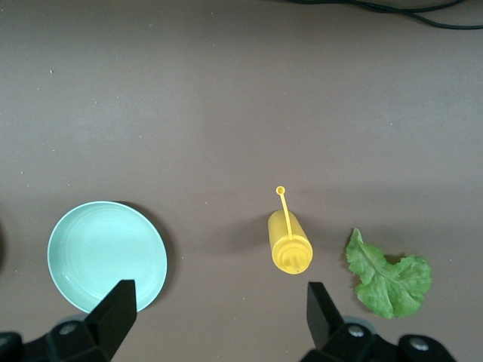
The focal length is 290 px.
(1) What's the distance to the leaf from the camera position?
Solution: Looking through the camera, the leaf is about 0.474 m away.
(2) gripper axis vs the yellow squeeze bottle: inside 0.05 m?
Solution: nope
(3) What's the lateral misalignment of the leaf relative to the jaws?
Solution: Seen from the wrist camera, the leaf is offset from the fingertips by 0.259 m right.
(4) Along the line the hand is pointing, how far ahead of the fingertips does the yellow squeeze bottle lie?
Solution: Only counting the approach direction, the yellow squeeze bottle is forward of the fingertip plane by 0.161 m.
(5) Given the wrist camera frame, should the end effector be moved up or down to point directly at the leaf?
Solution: For pointing at the leaf, the required shift in the wrist image is down.
